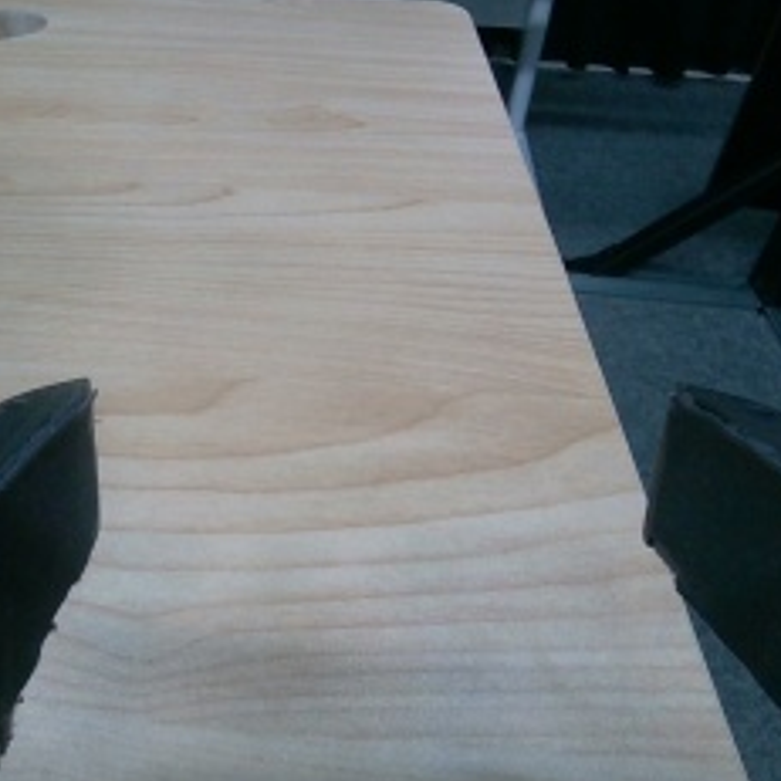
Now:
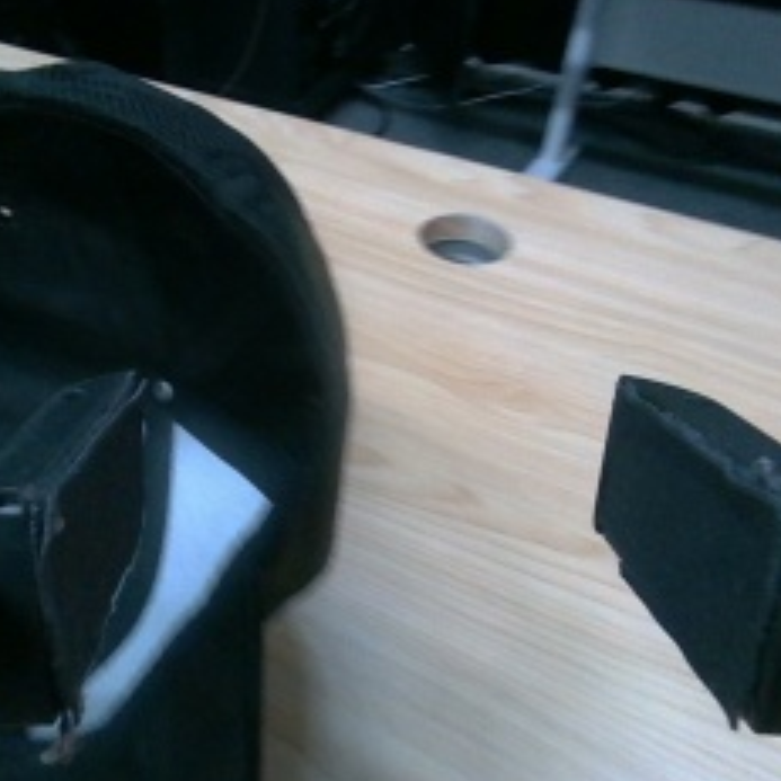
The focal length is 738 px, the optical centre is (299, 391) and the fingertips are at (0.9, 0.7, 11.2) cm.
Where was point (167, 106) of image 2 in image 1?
out of view
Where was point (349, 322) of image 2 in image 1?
out of view
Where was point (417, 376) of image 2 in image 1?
out of view
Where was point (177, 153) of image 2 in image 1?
out of view
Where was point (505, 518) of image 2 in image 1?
[36, 185]
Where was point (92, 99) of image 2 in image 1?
out of view
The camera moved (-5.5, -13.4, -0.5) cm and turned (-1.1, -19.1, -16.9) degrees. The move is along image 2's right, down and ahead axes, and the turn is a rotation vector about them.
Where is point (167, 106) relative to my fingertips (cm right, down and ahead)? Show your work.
Match in image 1: out of view, so can't triangulate
Depth by eye ≈ 13.8 cm
Right of the camera = (x - centre x) × depth / focal length = (167 - 299) × 13.8 / 738 = -2.5 cm
Down from the camera = (y - centre y) × depth / focal length = (106 - 391) × 13.8 / 738 = -5.3 cm
Offset = (right, down, depth) - fingertips = (-2.5, -5.3, 13.8) - (0.9, 0.7, 11.2) = (-3.4, -6.0, 2.6) cm
Would the fingertips close on that exact spot? no
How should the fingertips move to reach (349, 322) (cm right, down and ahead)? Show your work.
Match in image 1: out of view, so can't triangulate
Depth by eye ≈ 34.8 cm
Right of the camera = (x - centre x) × depth / focal length = (349 - 299) × 34.8 / 738 = 2.4 cm
Down from the camera = (y - centre y) × depth / focal length = (322 - 391) × 34.8 / 738 = -3.3 cm
Offset = (right, down, depth) - fingertips = (2.4, -3.3, 34.8) - (0.9, 0.7, 11.2) = (1.5, -4.0, 23.6) cm
Would the fingertips close on that exact spot? no
